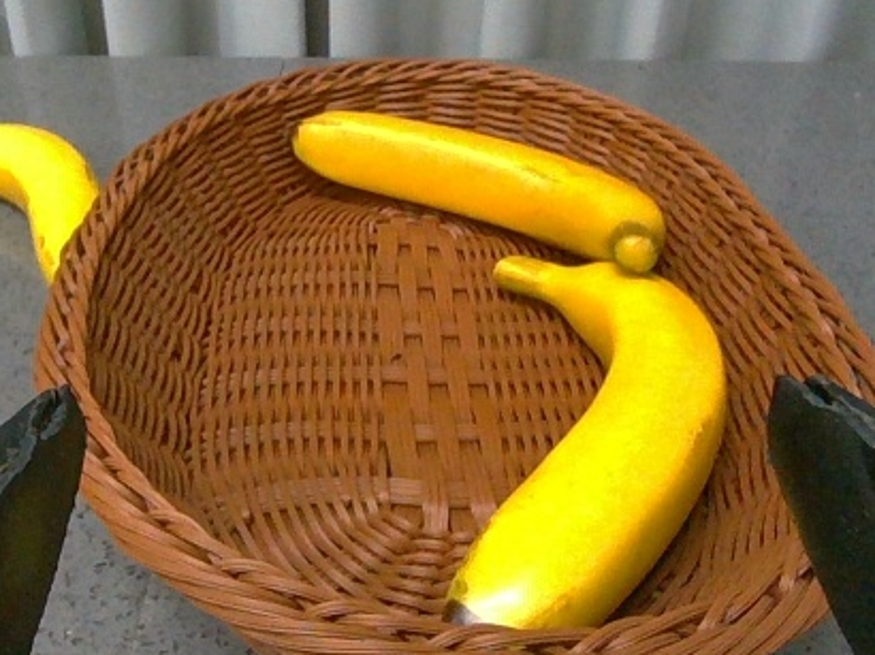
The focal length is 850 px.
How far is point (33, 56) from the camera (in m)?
0.653
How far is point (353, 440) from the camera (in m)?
0.288
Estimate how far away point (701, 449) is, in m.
0.240
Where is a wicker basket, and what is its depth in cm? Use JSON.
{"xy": [295, 357], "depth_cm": 32.4}
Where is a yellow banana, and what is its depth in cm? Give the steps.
Position in the image: (551, 197)
Edges: (302, 123), (665, 234)
Apparent size = √((665 - 302)² + (234 - 123)²) = 380 px
Physical size ≈ 17.3 cm
Distance from the camera = focal length · physical size / apparent size = 850 · 17.3 / 380 = 38.7 cm
